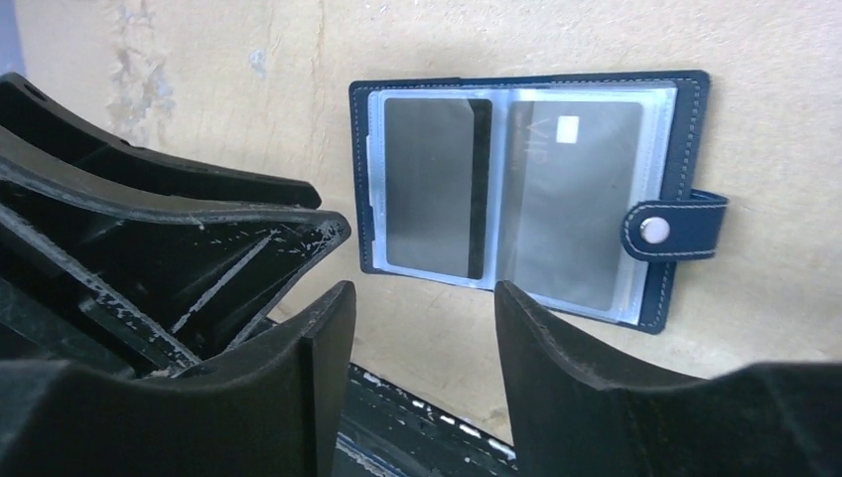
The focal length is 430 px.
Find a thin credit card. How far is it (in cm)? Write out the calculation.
Position in the image: (571, 151)
Opposite edges: (552, 297), (577, 103)
Size in pixels = sqrt((577 - 552)^2 + (297 - 103)^2) = 196 px
Physical size ≈ 8.5 cm
Distance = focal length * physical size / size in pixels = 430 * 8.5 / 196 = 18.6 cm
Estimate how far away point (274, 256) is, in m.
0.17
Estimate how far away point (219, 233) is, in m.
0.15
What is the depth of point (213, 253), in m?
0.16
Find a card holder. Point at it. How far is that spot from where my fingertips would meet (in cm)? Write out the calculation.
Where the fingertips would meet: pixel (424, 289), depth ≈ 15.0 cm
Card holder: pixel (524, 173), depth ≈ 19.1 cm
Forward = object depth - fingertip depth = 19.1 - 15.0 = 4.1 cm
Right of the fingertips ≈ 4.4 cm
Down from the fingertips ≈ -4.7 cm
Total distance = sqrt(forward^2 + right^2 + down^2) = sqrt(4.1^2 + 4.4^2 + (-4.7)^2) = 7.6 cm
